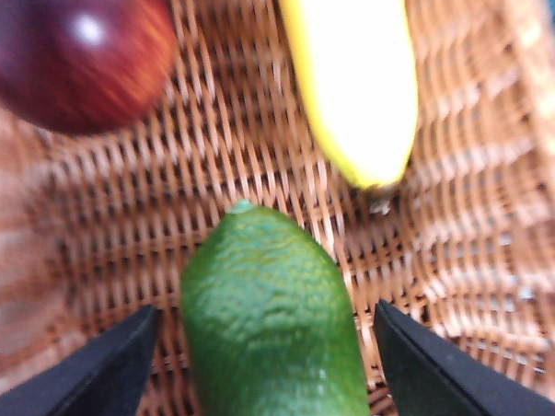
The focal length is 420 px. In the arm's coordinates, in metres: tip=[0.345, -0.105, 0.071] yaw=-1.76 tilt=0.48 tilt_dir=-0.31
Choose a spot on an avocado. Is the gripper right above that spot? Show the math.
Avocado: pixel (270, 334)
Where the gripper would land: (270, 314)
Gap right in the picture ≈ -0.001 m
Gap up in the picture ≈ -0.003 m
Picture right, in the arm's axes = (cos(yaw), sin(yaw)) = (cos(-1.76), sin(-1.76)) = (-0.188, -0.982)
Picture up, in the arm's axes = (-sin(yaw), cos(yaw)) = (0.982, -0.188)
Move = gap right · picture right + gap up · picture up = -0.001 · (-0.188, -0.982) + (-0.003) · (0.982, -0.188) = (-0.003, 0.002) m
New position = tip + move = (0.345, -0.105) + (-0.003, 0.002) = (0.342, -0.103) m
Distance to move = √((-0.003)² + 0.002²) = 0.004 m
Lined up (within 0.02 m)? 0.004 < 0.02, so yes
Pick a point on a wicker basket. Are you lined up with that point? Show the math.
Wicker basket: pixel (481, 224)
Where the gripper would land: (270, 314)
Gap right in the picture ≈ 0.070 m
Gap up in the picture ≈ 0.027 m
Picture right, in the arm's axes = (cos(yaw), sin(yaw)) = (cos(-1.76), sin(-1.76)) = (-0.188, -0.982)
Picture up, in the arm's axes = (-sin(yaw), cos(yaw)) = (0.982, -0.188)
Move = gap right · picture right + gap up · picture up = 0.070 · (-0.188, -0.982) + 0.027 · (0.982, -0.188) = (0.013, -0.074) m
New position = tip + move = (0.345, -0.105) + (0.013, -0.074) = (0.358, -0.179) m
Distance to move = √(0.013² + (-0.074)²) = 0.075 m
Lined up (within 0.02 m)? 0.075 ≥ 0.02, so no
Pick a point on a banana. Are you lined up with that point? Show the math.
Banana: pixel (352, 75)
Where the gripper would land: (270, 314)
Gap right in the picture ≈ 0.027 m
Gap up in the picture ≈ 0.073 m
Picture right, in the arm's axes = (cos(yaw), sin(yaw)) = (cos(-1.76), sin(-1.76)) = (-0.188, -0.982)
Picture up, in the arm's axes = (-sin(yaw), cos(yaw)) = (0.982, -0.188)
Move = gap right · picture right + gap up · picture up = 0.027 · (-0.188, -0.982) + 0.073 · (0.982, -0.188) = (0.067, -0.040) m
New position = tip + move = (0.345, -0.105) + (0.067, -0.040) = (0.412, -0.145) m
Distance to move = √(0.067² + (-0.040)²) = 0.078 m
Lined up (within 0.02 m)? 0.078 ≥ 0.02, so no
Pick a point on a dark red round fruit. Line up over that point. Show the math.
Dark red round fruit: pixel (68, 57)
Where the gripper would land: (270, 314)
Gap right in the picture ≈ -0.053 m
Gap up in the picture ≈ 0.068 m
Picture right, in the arm's axes = (cos(yaw), sin(yaw)) = (cos(-1.76), sin(-1.76)) = (-0.188, -0.982)
Picture up, in the arm's axes = (-sin(yaw), cos(yaw)) = (0.982, -0.188)
Move = gap right · picture right + gap up · picture up = -0.053 · (-0.188, -0.982) + 0.068 · (0.982, -0.188) = (0.077, 0.039) m
New position = tip + move = (0.345, -0.105) + (0.077, 0.039) = (0.422, -0.066) m
Distance to move = √(0.077² + 0.039²) = 0.086 m
Lined up before moving (within 0.02 m)? 0.086 ≥ 0.02, so no
